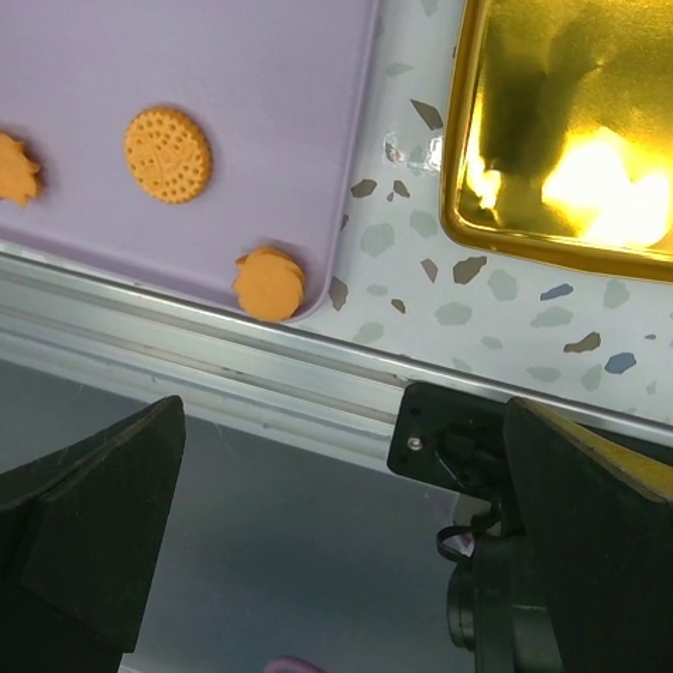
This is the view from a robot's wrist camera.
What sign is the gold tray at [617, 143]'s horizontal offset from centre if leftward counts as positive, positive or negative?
negative

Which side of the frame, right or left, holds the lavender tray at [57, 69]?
left

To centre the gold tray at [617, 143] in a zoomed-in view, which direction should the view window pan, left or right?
right

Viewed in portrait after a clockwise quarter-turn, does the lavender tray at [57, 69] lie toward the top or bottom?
top

